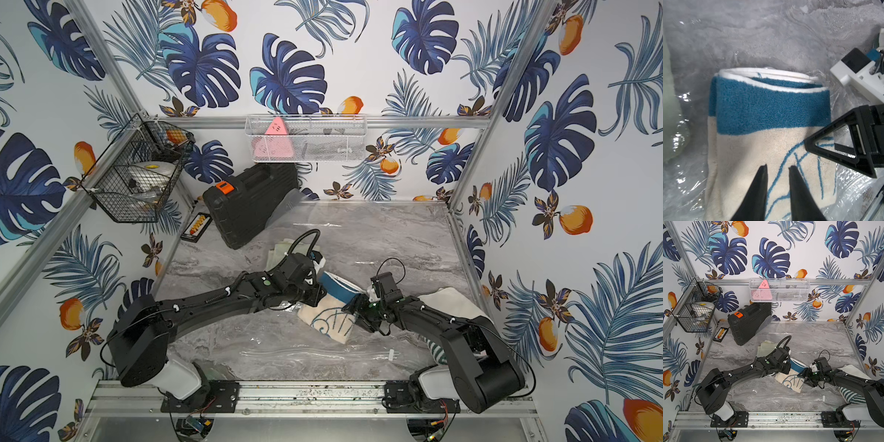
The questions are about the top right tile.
The straight-line distance between the gripper tips and the folded towel at pixel <757, 136> is 71 millimetres.
